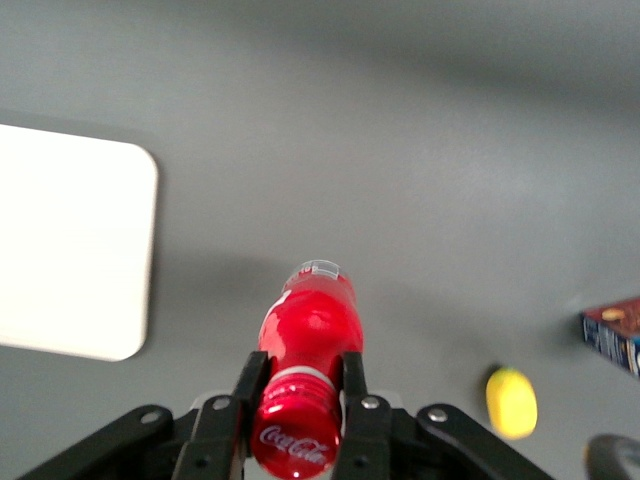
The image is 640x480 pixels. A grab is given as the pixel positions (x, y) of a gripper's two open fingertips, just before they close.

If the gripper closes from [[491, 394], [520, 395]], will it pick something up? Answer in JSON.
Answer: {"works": false, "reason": "too_narrow"}

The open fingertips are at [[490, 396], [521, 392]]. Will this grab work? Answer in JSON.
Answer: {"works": false, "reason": "too_narrow"}

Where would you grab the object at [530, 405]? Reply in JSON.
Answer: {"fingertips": [[471, 394], [542, 398]]}

